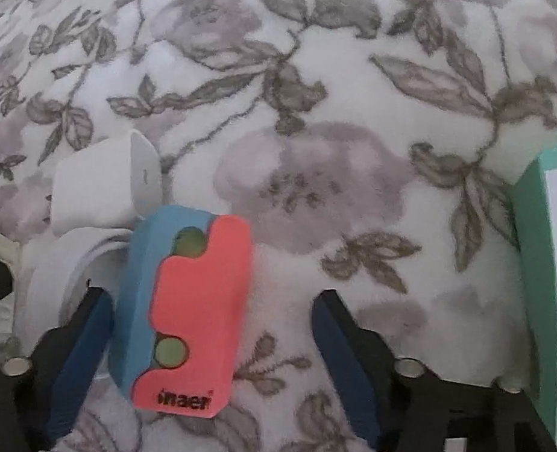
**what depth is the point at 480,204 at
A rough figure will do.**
I'd say 129 mm.

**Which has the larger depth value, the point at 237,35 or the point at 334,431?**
My answer is the point at 237,35.

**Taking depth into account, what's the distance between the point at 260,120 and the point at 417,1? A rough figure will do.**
Straight line: 107 mm.

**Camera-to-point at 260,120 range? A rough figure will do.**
Close to 159 mm.

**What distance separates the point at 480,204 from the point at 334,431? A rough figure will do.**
approx 97 mm

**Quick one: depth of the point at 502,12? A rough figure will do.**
148 mm or so.

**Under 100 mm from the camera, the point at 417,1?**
No

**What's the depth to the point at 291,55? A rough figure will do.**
Depth: 167 mm.

